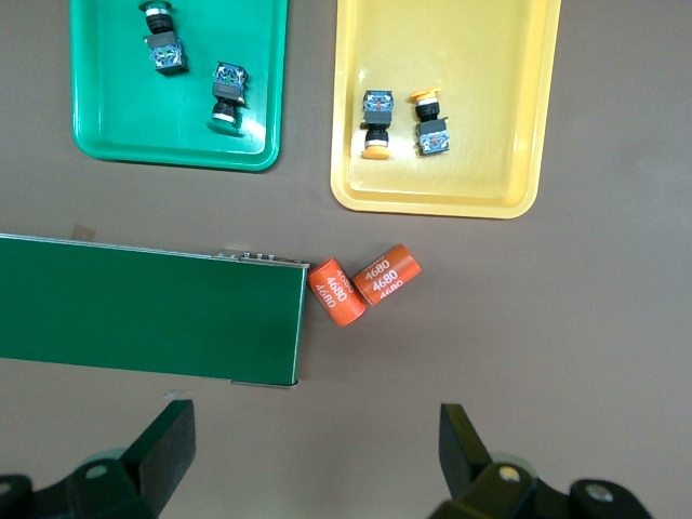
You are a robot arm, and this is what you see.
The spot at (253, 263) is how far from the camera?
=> 49.7 centimetres
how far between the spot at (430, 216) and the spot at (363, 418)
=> 30.7 centimetres
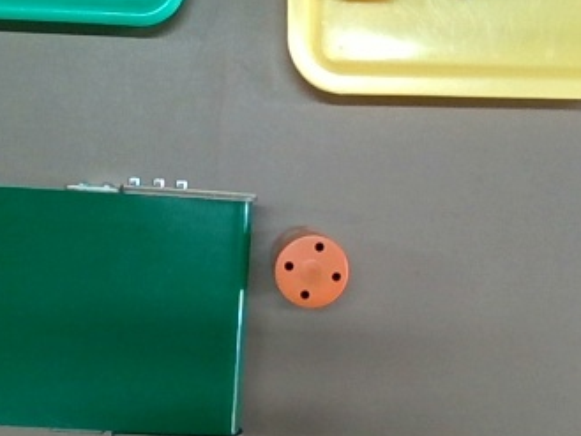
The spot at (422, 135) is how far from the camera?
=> 49.3 centimetres
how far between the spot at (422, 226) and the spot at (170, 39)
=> 22.1 centimetres
